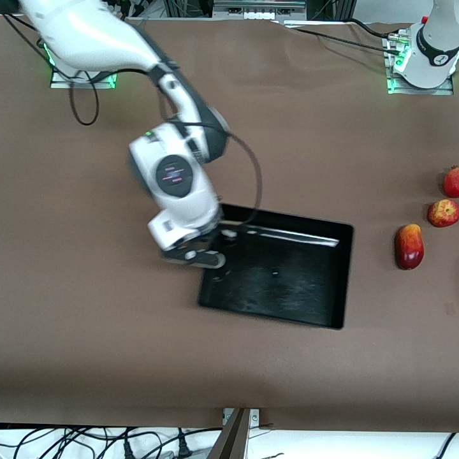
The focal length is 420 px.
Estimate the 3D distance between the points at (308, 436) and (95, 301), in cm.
60.7
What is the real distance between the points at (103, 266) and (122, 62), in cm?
57.7
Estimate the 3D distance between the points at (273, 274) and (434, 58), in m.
0.76
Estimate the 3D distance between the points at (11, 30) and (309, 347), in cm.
132.7
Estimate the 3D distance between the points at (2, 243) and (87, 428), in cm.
52.4
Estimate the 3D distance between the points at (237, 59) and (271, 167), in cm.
37.6
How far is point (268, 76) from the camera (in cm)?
125.8
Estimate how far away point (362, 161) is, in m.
1.18
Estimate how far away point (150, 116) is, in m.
1.23
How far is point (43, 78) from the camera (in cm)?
126.7
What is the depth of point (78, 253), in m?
1.09
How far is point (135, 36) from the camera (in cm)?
65.4
